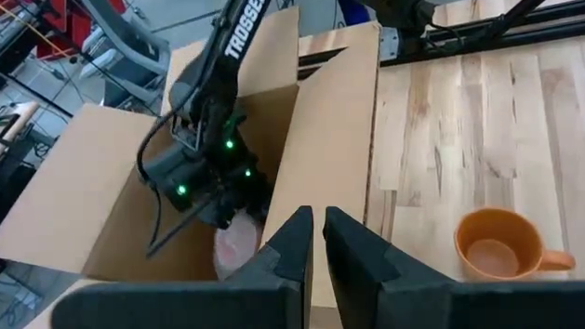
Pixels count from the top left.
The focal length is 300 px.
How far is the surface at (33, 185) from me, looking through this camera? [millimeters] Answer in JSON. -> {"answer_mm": 411}
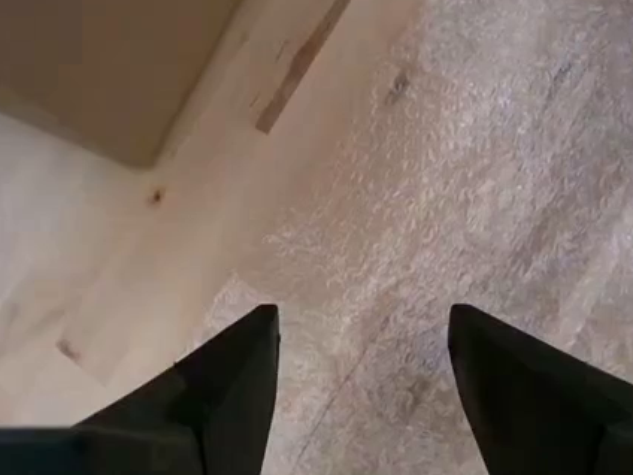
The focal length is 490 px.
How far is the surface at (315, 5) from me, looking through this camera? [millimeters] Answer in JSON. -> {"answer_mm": 271}
